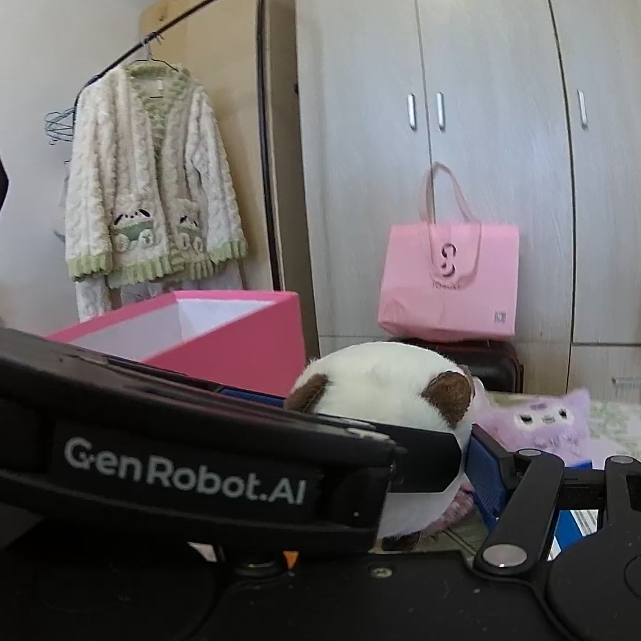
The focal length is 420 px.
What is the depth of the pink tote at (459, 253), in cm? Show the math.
Physical size ≈ 30.9 cm
Endpoints: (387, 247), (518, 259)
Size in pixels = √((518 - 387)² + (259 - 247)²) = 132 px
Depth = focal length × physical size / size in pixels = 420 × 30.9 / 132 = 98.3 cm
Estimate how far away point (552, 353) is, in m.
1.029
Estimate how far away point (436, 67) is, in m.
0.887
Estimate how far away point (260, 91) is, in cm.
80.4
